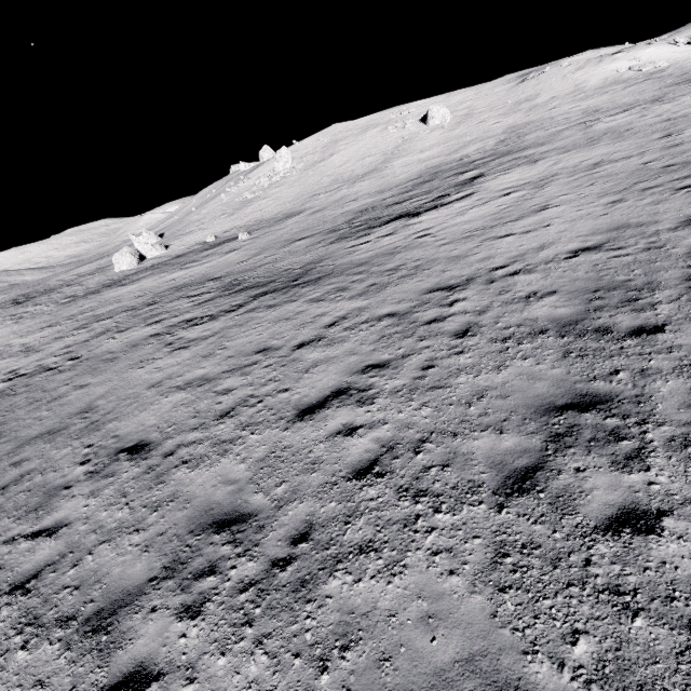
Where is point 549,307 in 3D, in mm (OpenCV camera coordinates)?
(4671, -880, 7930)

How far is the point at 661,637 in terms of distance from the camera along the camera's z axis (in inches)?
116

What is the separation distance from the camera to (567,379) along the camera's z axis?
5855 mm

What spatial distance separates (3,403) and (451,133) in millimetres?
48523

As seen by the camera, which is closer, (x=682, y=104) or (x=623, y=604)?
(x=623, y=604)

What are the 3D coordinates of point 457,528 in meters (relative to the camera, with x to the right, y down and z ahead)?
(1.38, 2.26, 4.26)

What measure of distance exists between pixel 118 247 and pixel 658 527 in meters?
91.3

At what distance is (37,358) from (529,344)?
74.3 ft

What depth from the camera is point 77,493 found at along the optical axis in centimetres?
722

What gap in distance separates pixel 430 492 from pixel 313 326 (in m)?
7.01

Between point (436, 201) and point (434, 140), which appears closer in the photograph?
point (436, 201)

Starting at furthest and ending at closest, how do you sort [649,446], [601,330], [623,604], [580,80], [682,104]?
[580,80] → [682,104] → [601,330] → [649,446] → [623,604]

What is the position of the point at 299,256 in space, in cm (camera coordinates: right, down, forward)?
(-263, -511, 1983)

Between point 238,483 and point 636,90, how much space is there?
47795 mm

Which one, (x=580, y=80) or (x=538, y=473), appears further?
(x=580, y=80)

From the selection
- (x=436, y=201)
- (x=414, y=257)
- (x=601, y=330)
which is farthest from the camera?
(x=436, y=201)

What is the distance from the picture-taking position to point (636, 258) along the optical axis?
862cm

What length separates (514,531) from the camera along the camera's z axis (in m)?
4.03

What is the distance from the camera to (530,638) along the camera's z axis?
10.5 feet

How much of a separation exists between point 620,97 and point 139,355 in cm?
4495

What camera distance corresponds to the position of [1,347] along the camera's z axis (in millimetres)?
23266

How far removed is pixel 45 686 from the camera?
4.12m

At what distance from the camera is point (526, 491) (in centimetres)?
440
